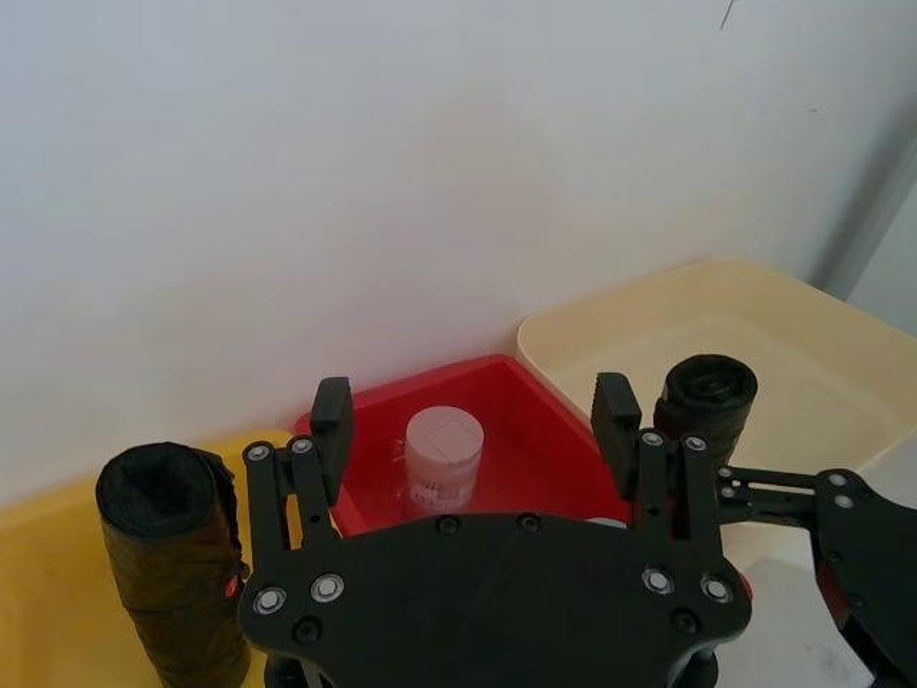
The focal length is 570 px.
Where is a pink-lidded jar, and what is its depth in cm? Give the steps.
Pixel: (444, 443)
Endpoints: (406, 460), (479, 460)
Span in pixels = 479 - 406 = 73 px
True span ~ 4.7 cm
Depth = focal length * true span / span in pixels = 570 * 4.7 / 73 = 36.7 cm
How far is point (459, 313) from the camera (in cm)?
45.0
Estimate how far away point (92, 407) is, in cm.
31.1
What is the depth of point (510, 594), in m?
0.099
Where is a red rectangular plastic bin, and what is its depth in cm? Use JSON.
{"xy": [542, 465], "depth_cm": 44.8}
